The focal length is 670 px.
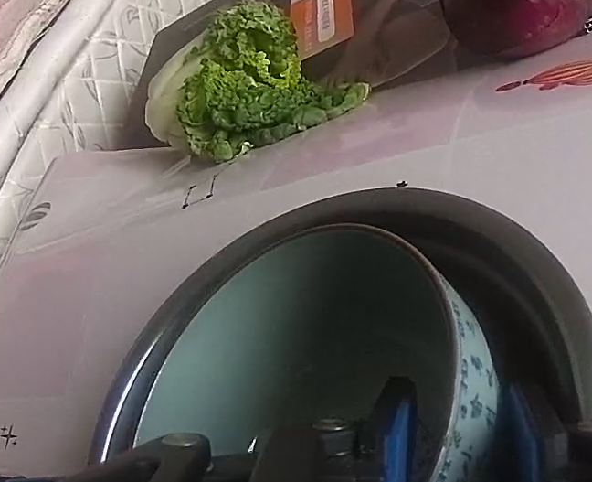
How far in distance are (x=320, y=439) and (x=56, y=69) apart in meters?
0.690

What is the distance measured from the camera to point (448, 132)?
290mm

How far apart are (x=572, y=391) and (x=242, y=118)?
0.313 m

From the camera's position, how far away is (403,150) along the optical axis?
0.968ft

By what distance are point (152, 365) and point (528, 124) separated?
0.571 feet

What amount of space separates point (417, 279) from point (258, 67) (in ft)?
1.001

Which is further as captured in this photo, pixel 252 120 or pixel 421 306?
pixel 252 120

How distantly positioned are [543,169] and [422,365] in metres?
0.116

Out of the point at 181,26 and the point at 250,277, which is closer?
the point at 250,277

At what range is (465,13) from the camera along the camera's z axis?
0.352m

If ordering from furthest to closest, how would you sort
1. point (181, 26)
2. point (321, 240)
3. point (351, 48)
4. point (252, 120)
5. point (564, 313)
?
point (181, 26) > point (351, 48) > point (252, 120) > point (321, 240) > point (564, 313)

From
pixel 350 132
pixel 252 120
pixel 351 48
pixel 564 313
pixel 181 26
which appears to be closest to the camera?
pixel 564 313

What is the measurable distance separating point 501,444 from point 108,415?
0.133 meters

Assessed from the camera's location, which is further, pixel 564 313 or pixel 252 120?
pixel 252 120

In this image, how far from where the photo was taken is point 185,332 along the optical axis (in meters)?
0.198

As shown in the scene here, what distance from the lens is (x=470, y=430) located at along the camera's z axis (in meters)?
0.118

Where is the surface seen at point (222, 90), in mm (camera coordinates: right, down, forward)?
(-48, -93, 420)

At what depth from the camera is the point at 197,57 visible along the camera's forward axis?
44.8 cm

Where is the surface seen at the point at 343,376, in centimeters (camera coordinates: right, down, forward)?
(1.2, 3.6, 18.0)

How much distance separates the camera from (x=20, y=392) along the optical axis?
0.360m

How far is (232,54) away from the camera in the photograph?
1.413 ft

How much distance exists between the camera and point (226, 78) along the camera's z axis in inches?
16.74

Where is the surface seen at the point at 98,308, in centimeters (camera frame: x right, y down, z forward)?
(-10.9, 3.6, 36.0)
